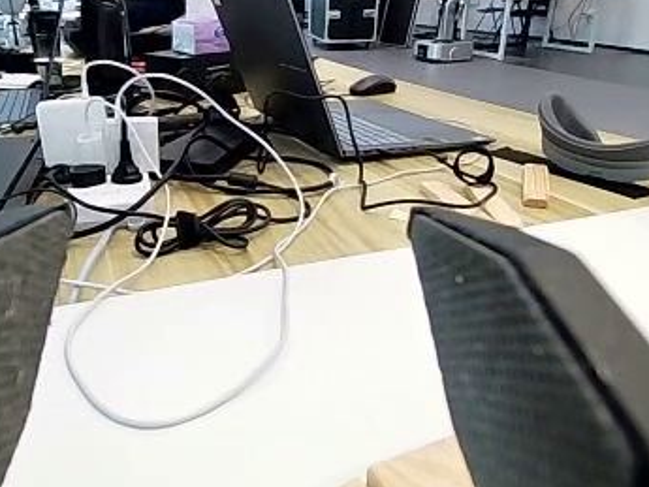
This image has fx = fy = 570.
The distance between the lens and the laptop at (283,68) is 785mm.
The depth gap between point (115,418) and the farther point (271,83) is 557mm.
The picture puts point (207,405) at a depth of 317mm.
